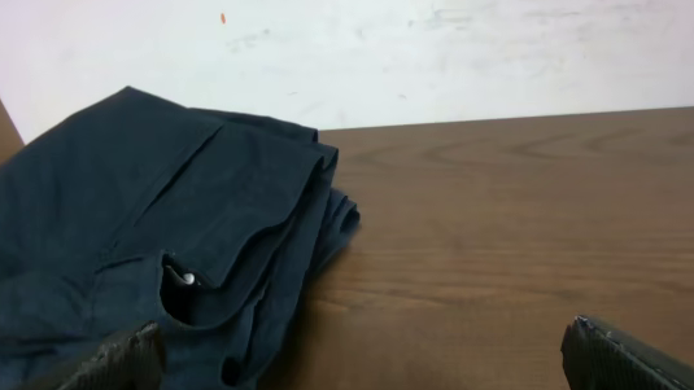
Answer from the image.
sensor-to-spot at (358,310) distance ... 322 mm.
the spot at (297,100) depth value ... 574 mm.
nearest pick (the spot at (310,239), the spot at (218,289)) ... The spot at (218,289).
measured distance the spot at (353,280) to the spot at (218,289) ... 141 mm.
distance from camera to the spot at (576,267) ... 334 mm.
